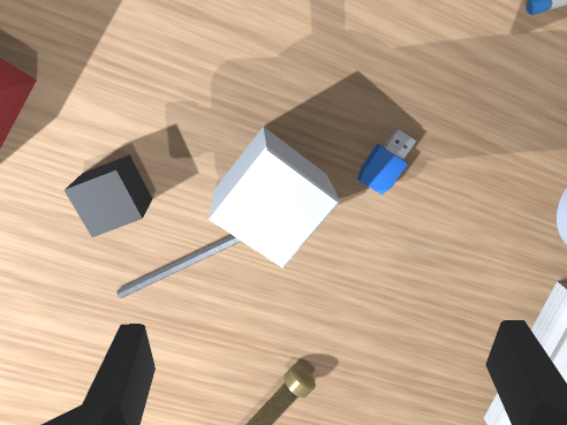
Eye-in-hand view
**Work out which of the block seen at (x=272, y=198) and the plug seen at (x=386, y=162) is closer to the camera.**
the block

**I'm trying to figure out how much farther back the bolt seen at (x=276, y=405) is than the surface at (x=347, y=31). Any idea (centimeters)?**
approx. 6.8 centimetres

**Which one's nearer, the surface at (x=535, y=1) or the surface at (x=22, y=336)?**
the surface at (x=535, y=1)

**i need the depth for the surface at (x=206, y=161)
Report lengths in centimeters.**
approx. 23.9 centimetres

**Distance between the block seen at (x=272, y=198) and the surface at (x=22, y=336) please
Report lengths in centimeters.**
approx. 17.7 centimetres

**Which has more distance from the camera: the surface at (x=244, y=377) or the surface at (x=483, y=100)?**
the surface at (x=244, y=377)

